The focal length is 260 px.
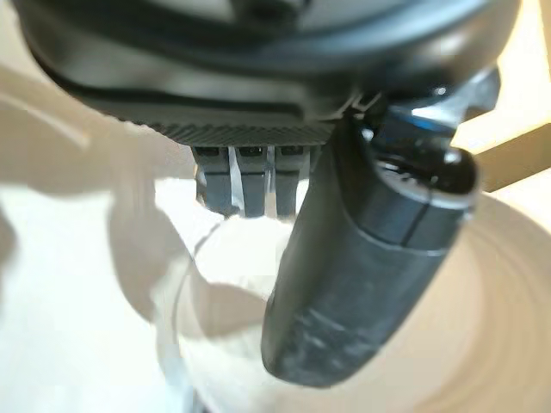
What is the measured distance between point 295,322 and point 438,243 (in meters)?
0.04

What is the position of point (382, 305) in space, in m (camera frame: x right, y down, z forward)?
(0.022, 0.020, 0.060)

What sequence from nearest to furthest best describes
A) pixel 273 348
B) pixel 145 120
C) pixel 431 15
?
pixel 431 15, pixel 145 120, pixel 273 348

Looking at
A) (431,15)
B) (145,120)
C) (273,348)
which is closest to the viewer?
(431,15)

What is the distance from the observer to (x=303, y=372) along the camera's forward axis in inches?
3.20

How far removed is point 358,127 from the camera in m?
0.05

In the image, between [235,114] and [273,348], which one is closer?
[235,114]

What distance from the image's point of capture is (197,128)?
71 millimetres

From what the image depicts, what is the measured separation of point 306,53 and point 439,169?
32 millimetres

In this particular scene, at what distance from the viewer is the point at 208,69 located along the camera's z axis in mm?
45

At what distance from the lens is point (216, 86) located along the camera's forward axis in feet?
0.16

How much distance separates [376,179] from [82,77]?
5.7 cm

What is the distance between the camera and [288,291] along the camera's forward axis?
74 mm

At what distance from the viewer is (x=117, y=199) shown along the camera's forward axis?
15.9 centimetres

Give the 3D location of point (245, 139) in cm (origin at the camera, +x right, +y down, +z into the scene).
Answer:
(-1.2, -2.3, 7.8)

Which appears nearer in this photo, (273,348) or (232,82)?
(232,82)

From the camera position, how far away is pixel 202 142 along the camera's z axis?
0.08 metres

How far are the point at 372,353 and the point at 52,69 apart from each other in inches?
3.77

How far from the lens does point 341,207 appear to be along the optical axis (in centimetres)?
5.3

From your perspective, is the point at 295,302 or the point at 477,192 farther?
the point at 295,302

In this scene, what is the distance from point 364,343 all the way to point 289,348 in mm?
22

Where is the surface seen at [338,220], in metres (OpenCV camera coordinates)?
(0.011, 0.001, 0.054)
